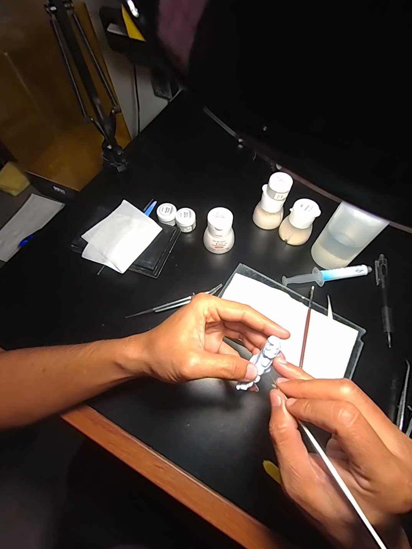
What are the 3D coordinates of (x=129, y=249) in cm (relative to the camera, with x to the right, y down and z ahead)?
(-12.0, -4.0, 38.4)

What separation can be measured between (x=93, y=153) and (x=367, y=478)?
81.1 cm

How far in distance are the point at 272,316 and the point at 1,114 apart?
987 mm

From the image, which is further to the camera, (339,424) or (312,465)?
(312,465)

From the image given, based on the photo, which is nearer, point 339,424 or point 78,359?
point 339,424

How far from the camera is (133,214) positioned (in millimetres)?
409

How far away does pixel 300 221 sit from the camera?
37.9cm

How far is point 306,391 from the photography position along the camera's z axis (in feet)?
0.63

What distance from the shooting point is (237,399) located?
12.06 inches

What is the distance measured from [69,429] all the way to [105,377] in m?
1.07

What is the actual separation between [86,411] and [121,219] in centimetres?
28.2

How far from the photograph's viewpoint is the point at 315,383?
0.19m

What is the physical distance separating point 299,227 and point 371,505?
325mm

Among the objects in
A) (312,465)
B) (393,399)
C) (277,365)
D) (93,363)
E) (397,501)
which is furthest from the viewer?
(393,399)

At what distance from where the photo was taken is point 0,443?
926mm

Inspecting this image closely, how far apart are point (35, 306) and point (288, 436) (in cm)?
48.9

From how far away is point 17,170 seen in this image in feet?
2.40

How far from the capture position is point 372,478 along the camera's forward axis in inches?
5.77

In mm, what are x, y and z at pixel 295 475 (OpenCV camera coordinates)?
(63, 142, 174)

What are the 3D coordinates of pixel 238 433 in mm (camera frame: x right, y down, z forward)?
(39, 187, 291)

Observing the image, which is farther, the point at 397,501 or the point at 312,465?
the point at 312,465

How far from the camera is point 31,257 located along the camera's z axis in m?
0.44

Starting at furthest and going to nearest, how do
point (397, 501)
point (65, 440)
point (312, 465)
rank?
point (65, 440) > point (312, 465) > point (397, 501)
